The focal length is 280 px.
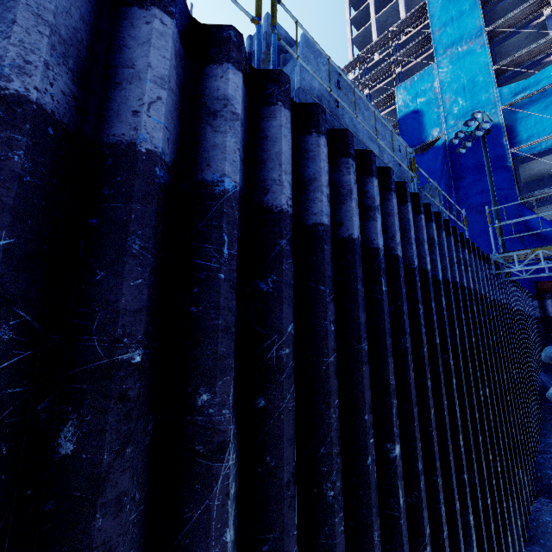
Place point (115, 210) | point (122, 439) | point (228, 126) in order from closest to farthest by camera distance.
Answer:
1. point (122, 439)
2. point (115, 210)
3. point (228, 126)

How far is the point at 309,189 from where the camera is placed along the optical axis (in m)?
2.45

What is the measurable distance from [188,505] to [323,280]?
64.8 inches

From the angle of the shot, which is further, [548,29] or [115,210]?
[548,29]

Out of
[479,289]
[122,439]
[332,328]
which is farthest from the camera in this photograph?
[479,289]

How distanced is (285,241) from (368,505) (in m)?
2.24

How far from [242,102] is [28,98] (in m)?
1.28

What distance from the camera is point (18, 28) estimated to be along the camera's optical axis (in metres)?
1.11

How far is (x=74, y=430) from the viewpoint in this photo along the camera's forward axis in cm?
111

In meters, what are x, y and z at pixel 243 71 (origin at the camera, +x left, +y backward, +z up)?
(0.24, -2.03, 1.51)

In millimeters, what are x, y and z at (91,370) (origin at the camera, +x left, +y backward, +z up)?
(771, -1155, -395)

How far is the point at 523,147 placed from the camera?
2119cm

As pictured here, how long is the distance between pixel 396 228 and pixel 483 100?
97.0 ft

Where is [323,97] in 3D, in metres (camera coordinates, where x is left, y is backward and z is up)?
(-0.70, -4.11, 2.66)

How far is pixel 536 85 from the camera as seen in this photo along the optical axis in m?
21.2

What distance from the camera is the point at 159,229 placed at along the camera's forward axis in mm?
1431

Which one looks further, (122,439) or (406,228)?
(406,228)

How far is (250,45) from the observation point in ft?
15.9

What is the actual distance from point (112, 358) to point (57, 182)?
81cm

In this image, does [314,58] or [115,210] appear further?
[314,58]

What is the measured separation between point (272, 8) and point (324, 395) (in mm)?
3769

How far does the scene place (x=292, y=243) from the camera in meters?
2.24

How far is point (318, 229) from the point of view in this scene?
2.37 meters
